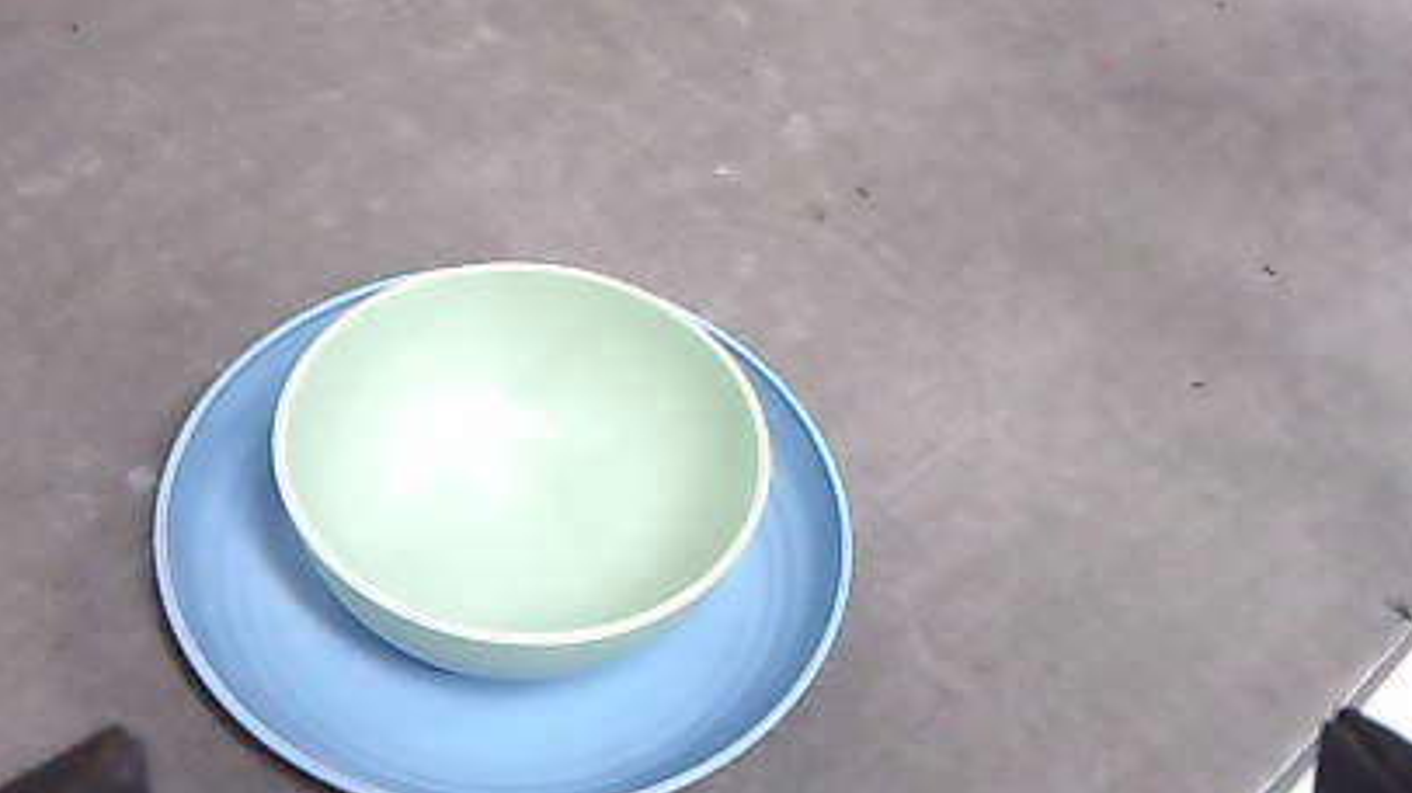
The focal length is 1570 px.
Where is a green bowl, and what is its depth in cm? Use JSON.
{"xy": [523, 460], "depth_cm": 50.5}
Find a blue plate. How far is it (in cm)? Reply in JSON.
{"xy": [415, 739], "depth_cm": 43.3}
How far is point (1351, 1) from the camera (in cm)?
78.0
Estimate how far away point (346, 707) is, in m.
0.435
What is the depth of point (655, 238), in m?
0.586
